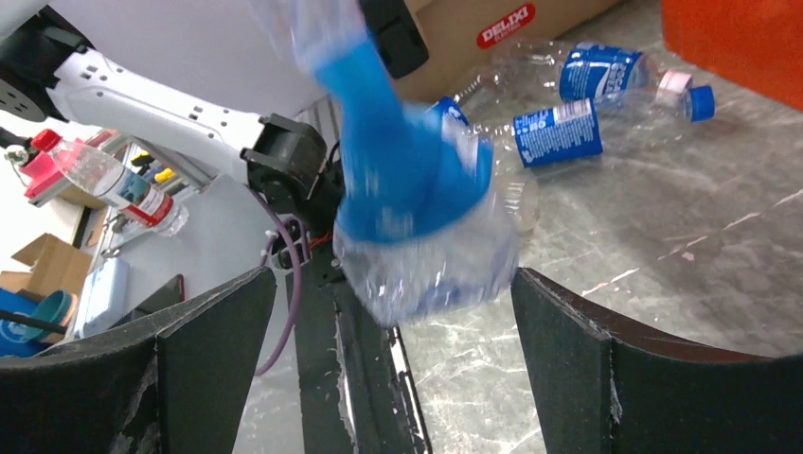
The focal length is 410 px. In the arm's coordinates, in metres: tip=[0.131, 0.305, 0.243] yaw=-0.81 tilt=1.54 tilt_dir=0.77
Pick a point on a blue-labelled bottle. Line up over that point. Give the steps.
Blue-labelled bottle: pixel (539, 73)
Where the gripper would land: (534, 419)
Offset right in the image ≈ 0.082 m
Offset up in the image ≈ 0.339 m
Image right, in the arm's axes = (cos(yaw), sin(yaw)) = (cos(-0.81), sin(-0.81)) = (0.689, -0.724)
Image up, in the arm's axes = (-sin(yaw), cos(yaw)) = (0.724, 0.689)
Move = offset right · image right + offset up · image up = 0.082 · (0.689, -0.724) + 0.339 · (0.724, 0.689) = (0.302, 0.174) m
Goal = tip + move = (0.131, 0.305) + (0.302, 0.174) = (0.433, 0.479) m
Length of the move = √(0.302² + 0.174²) = 0.349 m
Lined up before moving (within 0.02 m)? 0.349 ≥ 0.02, so no
